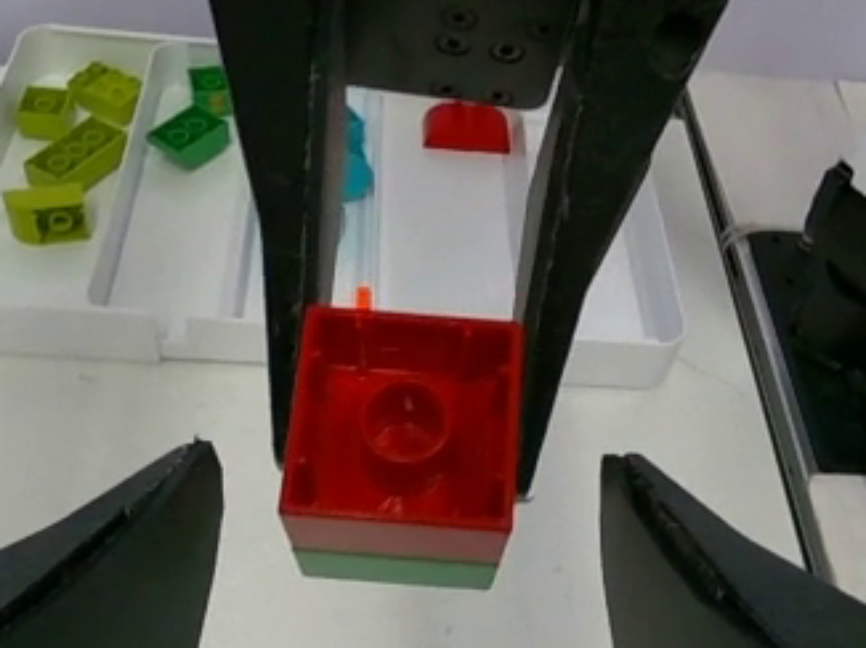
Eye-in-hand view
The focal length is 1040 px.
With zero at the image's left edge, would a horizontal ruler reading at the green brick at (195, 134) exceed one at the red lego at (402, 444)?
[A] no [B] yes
A
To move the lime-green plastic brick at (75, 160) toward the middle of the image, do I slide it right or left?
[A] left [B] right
B
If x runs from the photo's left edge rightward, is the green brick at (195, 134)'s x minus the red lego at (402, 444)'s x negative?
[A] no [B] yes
B
